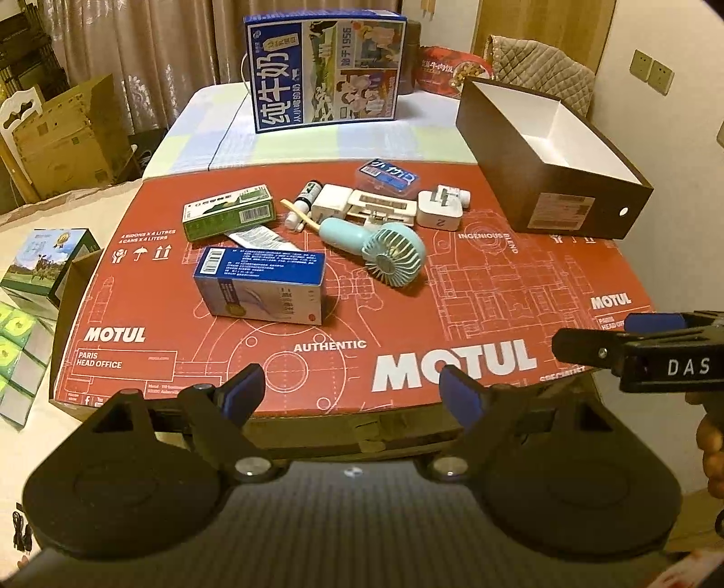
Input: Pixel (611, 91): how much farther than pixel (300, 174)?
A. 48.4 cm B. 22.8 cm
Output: B
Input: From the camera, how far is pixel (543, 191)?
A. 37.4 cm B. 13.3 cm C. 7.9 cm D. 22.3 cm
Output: A
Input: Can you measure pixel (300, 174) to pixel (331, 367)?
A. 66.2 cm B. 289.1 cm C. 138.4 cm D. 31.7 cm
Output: D
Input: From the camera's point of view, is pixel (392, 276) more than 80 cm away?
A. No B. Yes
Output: A
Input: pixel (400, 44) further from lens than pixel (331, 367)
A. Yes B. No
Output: A
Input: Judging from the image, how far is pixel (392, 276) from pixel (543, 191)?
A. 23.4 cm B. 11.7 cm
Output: A
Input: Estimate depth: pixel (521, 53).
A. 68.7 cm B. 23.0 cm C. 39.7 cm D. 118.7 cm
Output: A
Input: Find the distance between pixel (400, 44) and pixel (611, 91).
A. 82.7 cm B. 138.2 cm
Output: A
